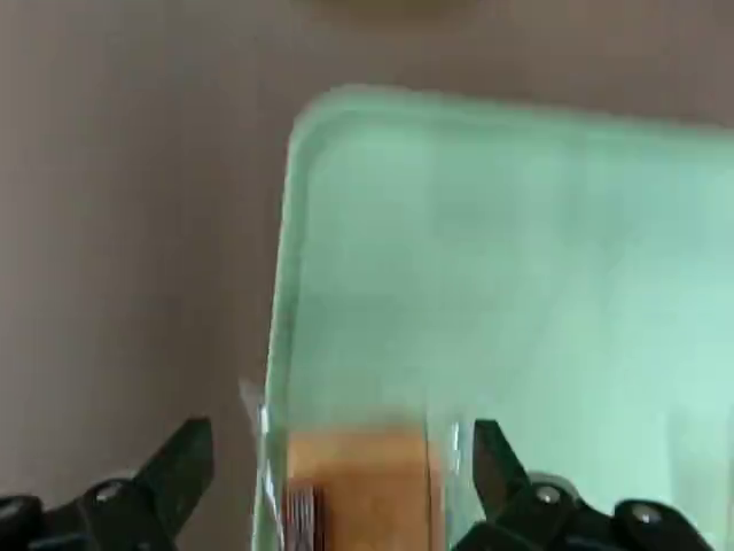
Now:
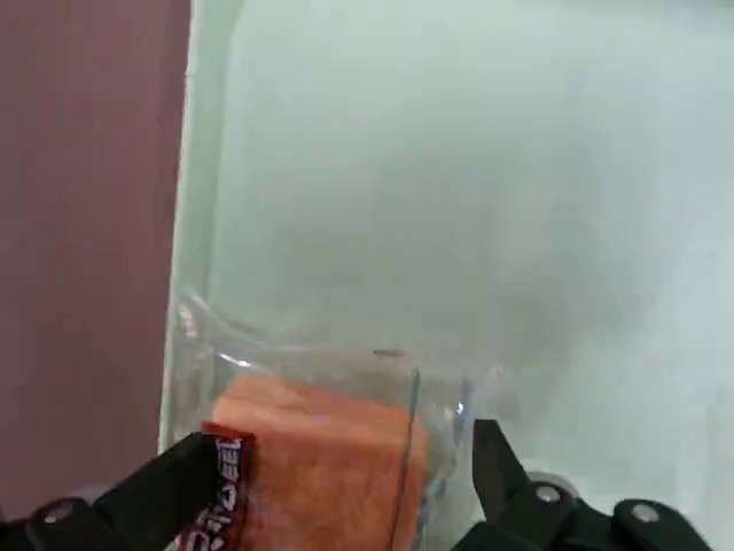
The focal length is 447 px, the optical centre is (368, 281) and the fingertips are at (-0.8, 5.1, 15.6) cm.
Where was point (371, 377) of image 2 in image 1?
[392, 416]
